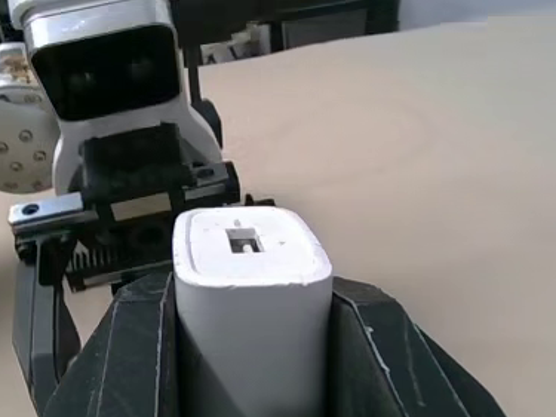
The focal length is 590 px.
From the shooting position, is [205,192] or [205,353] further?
[205,192]

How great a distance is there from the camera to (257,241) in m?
0.09

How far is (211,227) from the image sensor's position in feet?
0.31

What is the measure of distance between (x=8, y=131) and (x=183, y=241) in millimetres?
196

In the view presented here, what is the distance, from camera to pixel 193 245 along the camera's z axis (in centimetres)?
8.9

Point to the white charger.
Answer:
[251,324]

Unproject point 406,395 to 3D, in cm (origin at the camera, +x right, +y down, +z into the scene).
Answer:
(1.4, 2.1, 6.6)

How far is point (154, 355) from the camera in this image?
0.07 metres

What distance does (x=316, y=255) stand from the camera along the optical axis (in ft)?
0.29

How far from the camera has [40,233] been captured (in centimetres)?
17.2

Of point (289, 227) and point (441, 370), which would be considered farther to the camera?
point (289, 227)

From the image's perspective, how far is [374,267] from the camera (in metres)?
0.28

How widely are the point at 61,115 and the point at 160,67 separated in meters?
0.04

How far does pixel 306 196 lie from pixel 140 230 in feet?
0.63

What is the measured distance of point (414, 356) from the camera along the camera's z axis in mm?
71

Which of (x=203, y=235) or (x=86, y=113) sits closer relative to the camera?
(x=203, y=235)

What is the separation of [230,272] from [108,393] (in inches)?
0.99

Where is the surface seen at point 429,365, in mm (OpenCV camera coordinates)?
(17, 18, 70)
